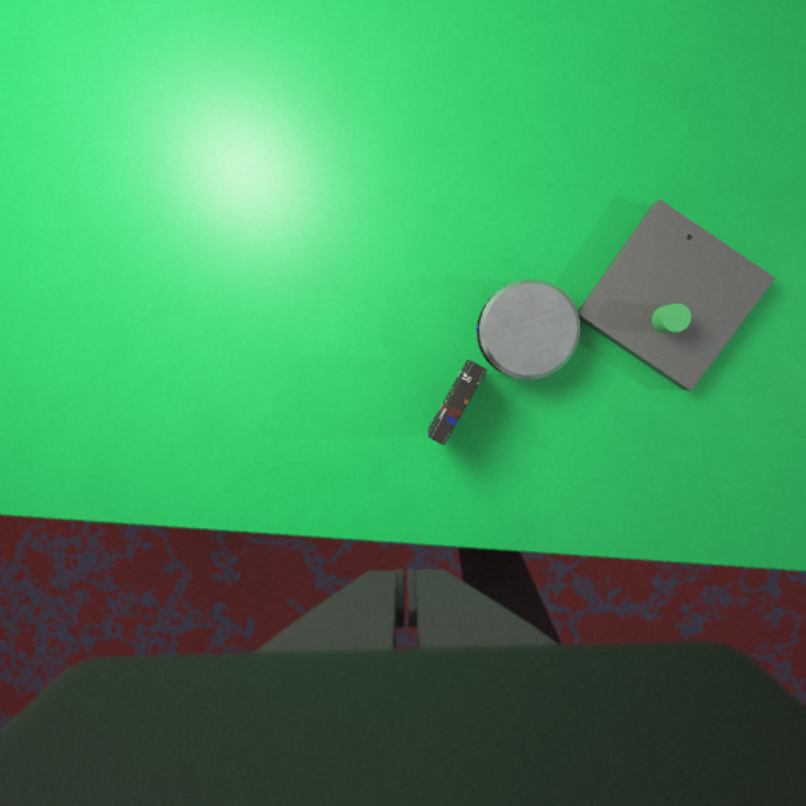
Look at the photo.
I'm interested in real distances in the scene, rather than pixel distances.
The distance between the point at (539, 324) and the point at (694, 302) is 13.9 centimeters.
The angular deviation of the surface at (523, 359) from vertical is 90 degrees.
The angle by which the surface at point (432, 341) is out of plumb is 90 degrees.
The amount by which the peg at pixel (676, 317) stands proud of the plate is 2.0 centimeters.
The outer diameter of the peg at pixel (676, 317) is 2.3 centimeters.
